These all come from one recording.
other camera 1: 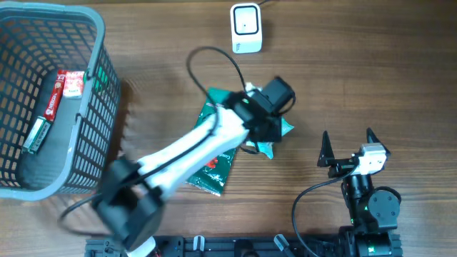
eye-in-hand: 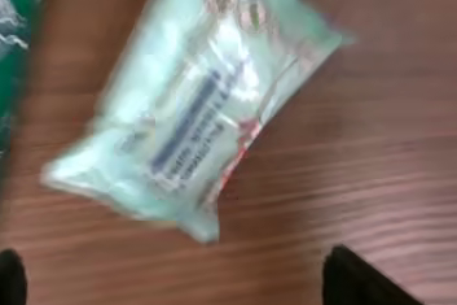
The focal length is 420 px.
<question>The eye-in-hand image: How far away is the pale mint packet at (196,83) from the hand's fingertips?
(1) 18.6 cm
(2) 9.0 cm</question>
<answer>(2)</answer>
